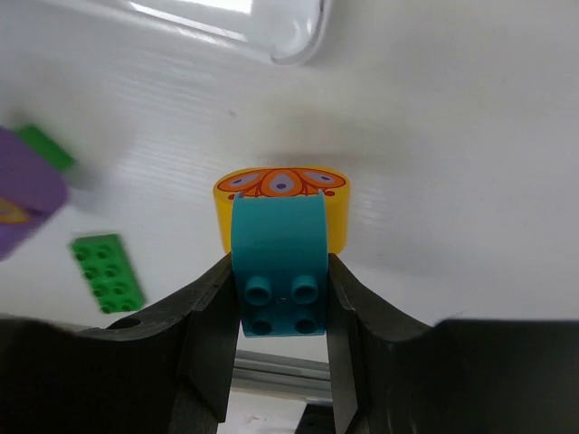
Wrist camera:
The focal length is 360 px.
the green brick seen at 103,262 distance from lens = 246 mm
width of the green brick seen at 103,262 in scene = 33 mm
